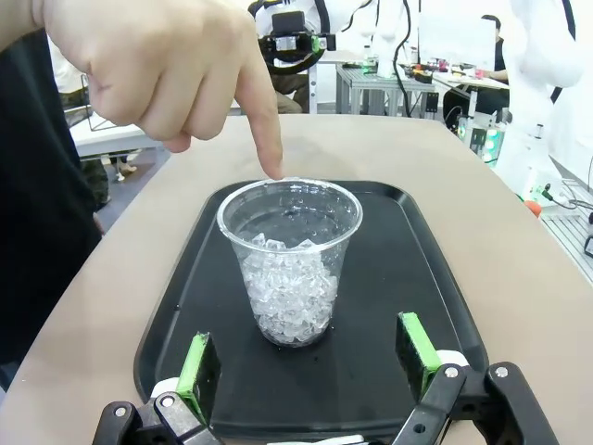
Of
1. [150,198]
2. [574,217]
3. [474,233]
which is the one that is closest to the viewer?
[474,233]

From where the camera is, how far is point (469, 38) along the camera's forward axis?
6.000ft

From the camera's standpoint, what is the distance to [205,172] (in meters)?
0.513

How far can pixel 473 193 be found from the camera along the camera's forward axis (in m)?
0.463

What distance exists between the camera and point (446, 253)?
346mm

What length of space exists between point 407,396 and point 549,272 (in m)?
0.250

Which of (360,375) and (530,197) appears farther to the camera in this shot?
(530,197)

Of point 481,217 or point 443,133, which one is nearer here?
point 481,217

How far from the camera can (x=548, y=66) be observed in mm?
458

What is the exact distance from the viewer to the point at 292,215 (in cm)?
24.7

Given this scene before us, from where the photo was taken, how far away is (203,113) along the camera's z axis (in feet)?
0.486

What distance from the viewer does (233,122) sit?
74.7 centimetres

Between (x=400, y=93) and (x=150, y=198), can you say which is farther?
(x=400, y=93)

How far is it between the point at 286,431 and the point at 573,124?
330.6 centimetres

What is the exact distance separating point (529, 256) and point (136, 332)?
431 millimetres

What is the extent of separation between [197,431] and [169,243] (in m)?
0.319

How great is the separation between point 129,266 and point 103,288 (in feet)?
0.131

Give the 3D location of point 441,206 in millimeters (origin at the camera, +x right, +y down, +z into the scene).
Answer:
(186, -47, 428)

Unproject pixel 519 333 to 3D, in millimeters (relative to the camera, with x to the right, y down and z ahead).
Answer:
(196, 84, 255)

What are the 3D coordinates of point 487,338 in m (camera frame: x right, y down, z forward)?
(0.159, 0.085, 0.252)

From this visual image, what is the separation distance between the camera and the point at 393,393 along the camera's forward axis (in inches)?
8.53

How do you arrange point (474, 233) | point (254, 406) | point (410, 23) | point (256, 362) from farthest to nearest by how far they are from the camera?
point (410, 23) > point (474, 233) > point (256, 362) > point (254, 406)

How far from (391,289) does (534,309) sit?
0.153m
